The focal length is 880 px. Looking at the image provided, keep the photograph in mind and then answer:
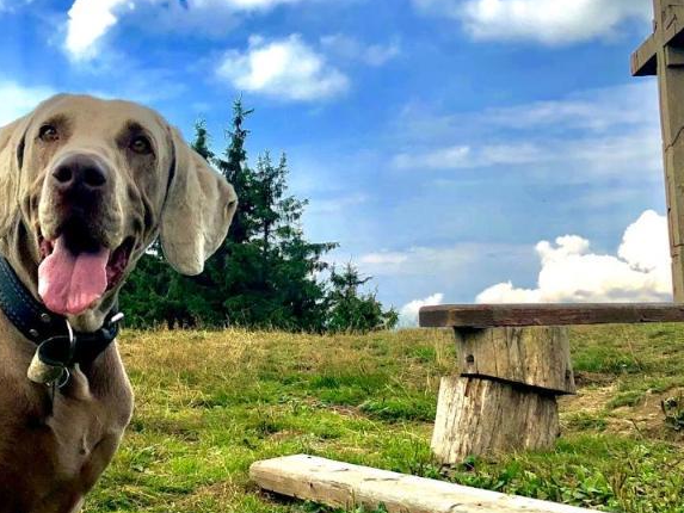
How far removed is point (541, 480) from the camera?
5.14m

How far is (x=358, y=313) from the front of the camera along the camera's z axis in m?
23.5

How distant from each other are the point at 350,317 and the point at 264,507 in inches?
715

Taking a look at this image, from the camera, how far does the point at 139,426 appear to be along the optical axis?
24.7 ft

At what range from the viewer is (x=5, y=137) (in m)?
2.15

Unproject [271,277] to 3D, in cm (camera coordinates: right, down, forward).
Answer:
(-183, 53, 2257)

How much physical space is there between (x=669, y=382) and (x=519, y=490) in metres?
3.98

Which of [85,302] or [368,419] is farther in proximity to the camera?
[368,419]

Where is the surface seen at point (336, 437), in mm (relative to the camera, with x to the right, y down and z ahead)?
(-64, 1531, 7563)

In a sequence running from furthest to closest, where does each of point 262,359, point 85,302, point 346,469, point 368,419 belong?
point 262,359 > point 368,419 > point 346,469 > point 85,302

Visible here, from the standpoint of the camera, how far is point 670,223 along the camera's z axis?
9632 millimetres

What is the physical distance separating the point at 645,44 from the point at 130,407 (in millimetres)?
9029

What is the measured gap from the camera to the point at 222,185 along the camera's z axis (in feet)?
7.81

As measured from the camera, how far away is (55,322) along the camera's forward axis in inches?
80.6

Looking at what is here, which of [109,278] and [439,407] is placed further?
[439,407]

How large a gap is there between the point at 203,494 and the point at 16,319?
154 inches

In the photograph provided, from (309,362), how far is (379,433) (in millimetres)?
3303

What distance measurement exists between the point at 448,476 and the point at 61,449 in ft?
13.0

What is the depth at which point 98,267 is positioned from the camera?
197 centimetres

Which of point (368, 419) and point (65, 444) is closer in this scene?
point (65, 444)

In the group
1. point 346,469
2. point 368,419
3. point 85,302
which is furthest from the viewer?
point 368,419

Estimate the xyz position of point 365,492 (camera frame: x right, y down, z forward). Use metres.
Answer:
(0.12, 1.26, 4.81)

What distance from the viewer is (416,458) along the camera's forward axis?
6.22 meters
